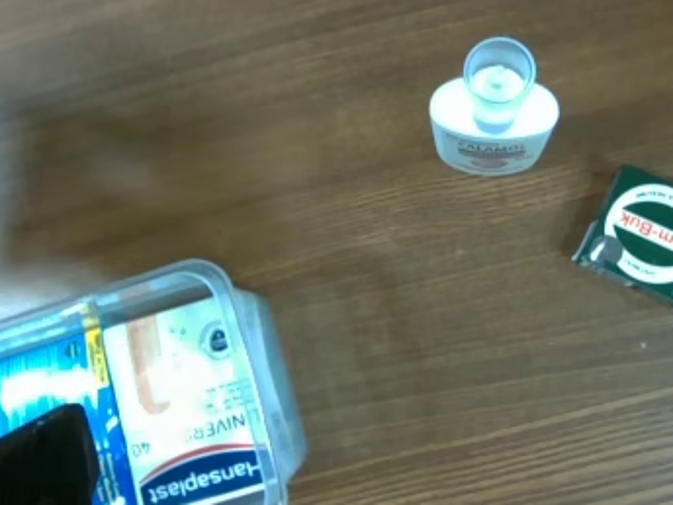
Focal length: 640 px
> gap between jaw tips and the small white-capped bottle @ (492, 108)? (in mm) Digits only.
209
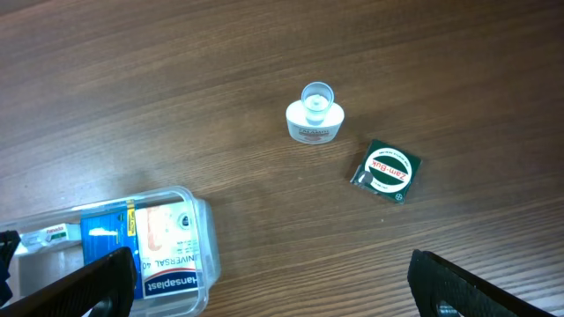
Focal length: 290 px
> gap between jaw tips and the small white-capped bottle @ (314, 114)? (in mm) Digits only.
209
